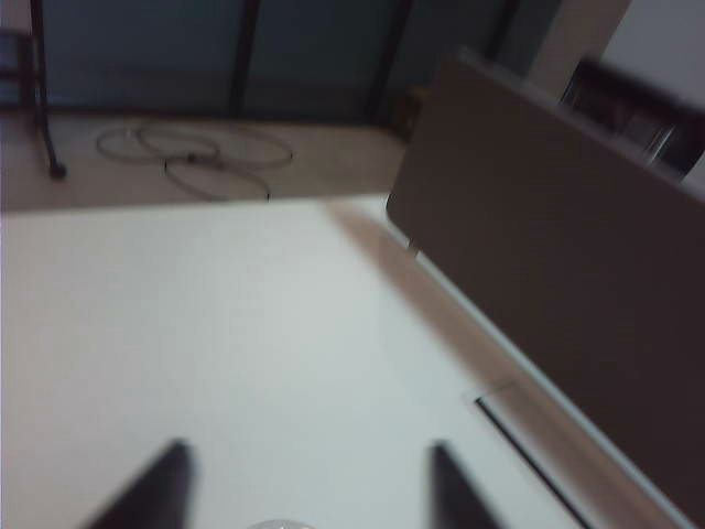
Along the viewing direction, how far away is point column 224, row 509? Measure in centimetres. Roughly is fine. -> 49
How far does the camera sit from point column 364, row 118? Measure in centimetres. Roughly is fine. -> 364
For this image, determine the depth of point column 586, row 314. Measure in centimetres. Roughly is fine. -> 69
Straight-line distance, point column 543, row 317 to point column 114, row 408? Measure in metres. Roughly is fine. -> 0.58
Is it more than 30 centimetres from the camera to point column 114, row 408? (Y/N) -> Y
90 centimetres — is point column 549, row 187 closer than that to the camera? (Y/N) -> Y
